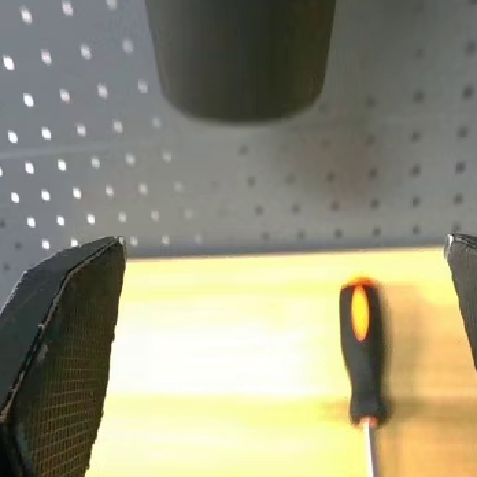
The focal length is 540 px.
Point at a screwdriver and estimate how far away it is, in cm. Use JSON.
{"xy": [361, 304], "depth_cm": 30.2}
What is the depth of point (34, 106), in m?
0.34
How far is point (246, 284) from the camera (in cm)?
33.9
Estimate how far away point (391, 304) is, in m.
0.31
